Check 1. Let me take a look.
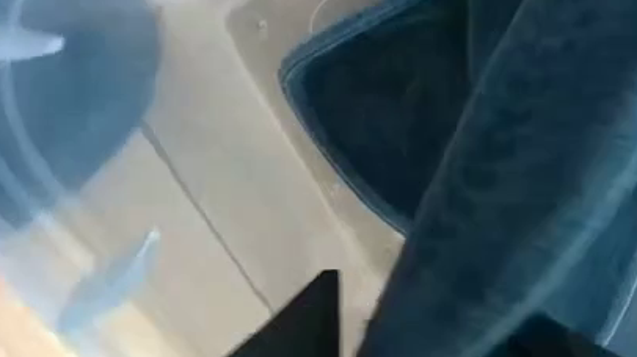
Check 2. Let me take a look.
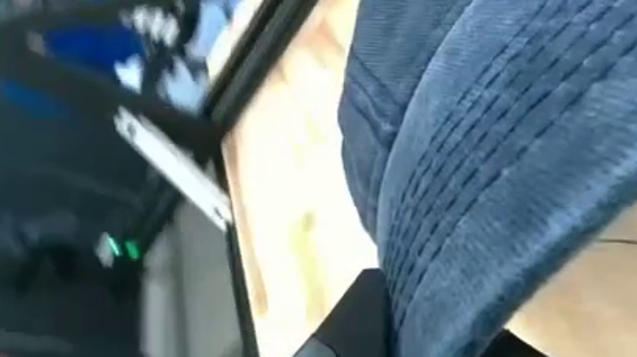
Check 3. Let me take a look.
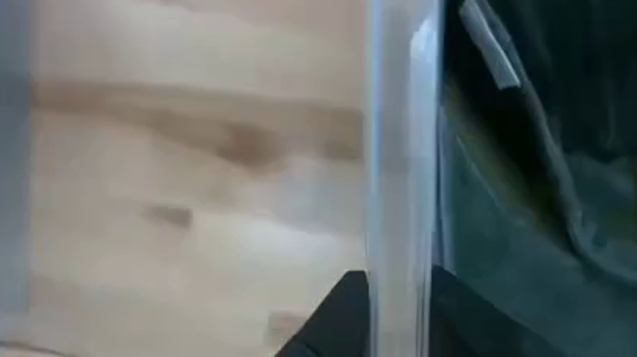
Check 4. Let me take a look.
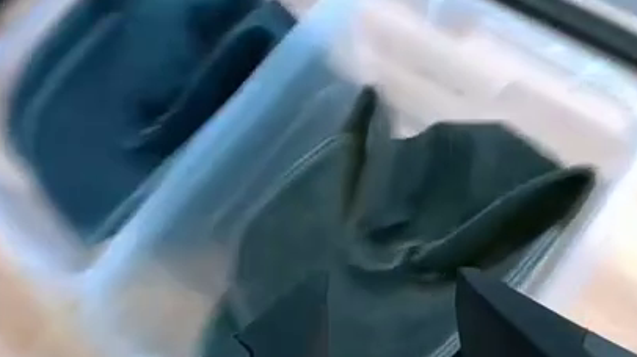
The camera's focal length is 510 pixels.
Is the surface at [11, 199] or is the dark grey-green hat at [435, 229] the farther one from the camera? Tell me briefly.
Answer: The farther one is the surface at [11, 199].
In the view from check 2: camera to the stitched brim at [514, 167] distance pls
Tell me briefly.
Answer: Looks like 7.0 cm.
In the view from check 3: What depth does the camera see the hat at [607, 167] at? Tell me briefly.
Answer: 22.5 cm.
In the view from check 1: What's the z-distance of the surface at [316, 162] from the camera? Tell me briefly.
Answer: It's about 22.6 cm away.
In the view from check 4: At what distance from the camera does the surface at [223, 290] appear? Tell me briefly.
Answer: Around 39.8 cm.
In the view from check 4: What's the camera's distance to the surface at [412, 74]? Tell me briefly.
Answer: Roughly 43.3 cm from the viewpoint.
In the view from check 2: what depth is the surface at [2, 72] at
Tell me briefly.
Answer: Maybe 45.8 cm.
